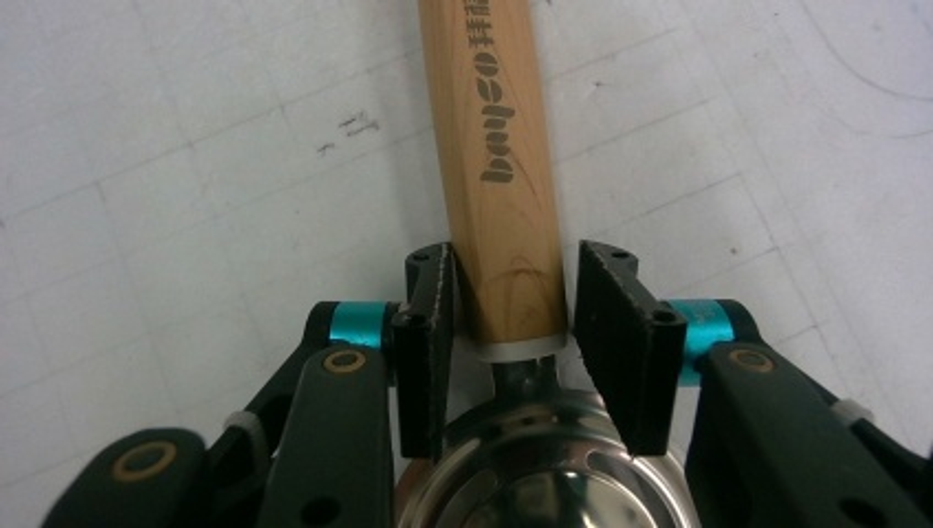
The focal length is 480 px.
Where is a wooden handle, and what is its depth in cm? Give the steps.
Position in the image: (485, 75)
Opposite edges: (445, 183), (549, 168)
Span in the image = √((549 - 445)² + (183 - 168)²) = 105 px
Physical span ≈ 2.0 cm
Depth = focal length × physical span / span in the image = 480 × 2.0 / 105 = 9.1 cm
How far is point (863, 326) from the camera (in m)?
0.109
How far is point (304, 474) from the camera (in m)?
0.047
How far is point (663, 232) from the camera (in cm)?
11.1
